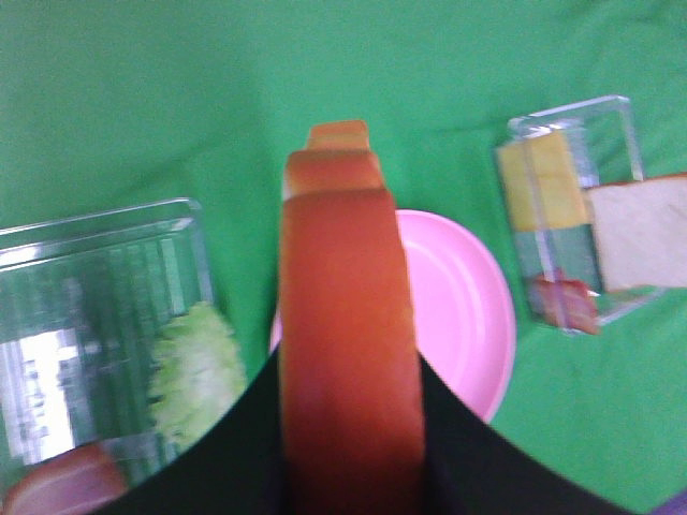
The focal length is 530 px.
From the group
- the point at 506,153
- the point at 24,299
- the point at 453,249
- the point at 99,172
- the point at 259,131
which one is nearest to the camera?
the point at 24,299

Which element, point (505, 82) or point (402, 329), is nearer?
point (402, 329)

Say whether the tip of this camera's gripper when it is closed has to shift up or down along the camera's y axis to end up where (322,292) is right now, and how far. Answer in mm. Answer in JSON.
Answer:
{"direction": "up", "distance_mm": 24}

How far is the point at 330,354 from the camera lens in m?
0.069

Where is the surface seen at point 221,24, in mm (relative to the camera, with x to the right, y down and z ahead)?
(-91, -161, 408)

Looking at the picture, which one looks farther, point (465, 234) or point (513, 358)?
point (513, 358)

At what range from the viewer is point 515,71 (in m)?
0.513

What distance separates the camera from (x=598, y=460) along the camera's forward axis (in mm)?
518

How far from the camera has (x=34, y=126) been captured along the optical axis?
0.355 meters

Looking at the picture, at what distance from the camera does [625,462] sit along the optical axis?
0.531 metres

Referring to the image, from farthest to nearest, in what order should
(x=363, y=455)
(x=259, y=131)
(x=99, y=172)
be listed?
(x=259, y=131) > (x=99, y=172) > (x=363, y=455)

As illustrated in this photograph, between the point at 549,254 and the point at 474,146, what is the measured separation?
11.8 cm

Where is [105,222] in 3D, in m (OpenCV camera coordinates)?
(-0.161, -0.008, 0.365)

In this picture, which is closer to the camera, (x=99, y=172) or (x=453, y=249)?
(x=99, y=172)

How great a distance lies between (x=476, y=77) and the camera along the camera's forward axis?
495 mm

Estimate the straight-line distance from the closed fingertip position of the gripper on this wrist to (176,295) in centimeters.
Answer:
28.3

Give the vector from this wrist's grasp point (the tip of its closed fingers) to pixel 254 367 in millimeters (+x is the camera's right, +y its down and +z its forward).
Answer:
(-64, 68, 275)

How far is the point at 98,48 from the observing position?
37.4 cm

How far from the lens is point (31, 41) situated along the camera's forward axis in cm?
35.8

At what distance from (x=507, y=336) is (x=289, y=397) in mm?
411

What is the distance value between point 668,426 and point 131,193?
1.868 feet

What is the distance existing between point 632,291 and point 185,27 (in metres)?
0.456

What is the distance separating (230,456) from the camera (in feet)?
0.238

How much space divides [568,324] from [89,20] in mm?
438

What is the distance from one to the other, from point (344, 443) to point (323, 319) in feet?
0.052

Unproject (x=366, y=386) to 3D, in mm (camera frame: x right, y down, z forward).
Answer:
(3, 20, 69)

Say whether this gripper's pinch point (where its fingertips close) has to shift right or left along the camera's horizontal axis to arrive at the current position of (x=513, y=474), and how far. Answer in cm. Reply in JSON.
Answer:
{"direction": "right", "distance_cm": 2.2}
